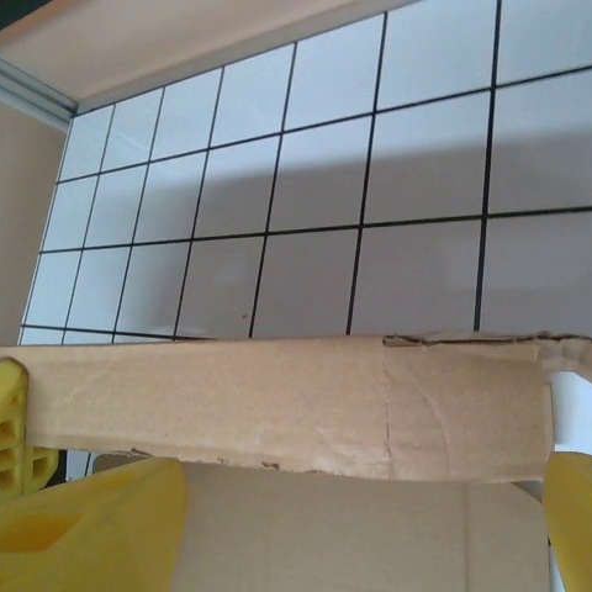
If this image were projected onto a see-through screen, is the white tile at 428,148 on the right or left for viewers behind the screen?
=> left
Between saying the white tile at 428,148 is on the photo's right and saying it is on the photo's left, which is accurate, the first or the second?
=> the first
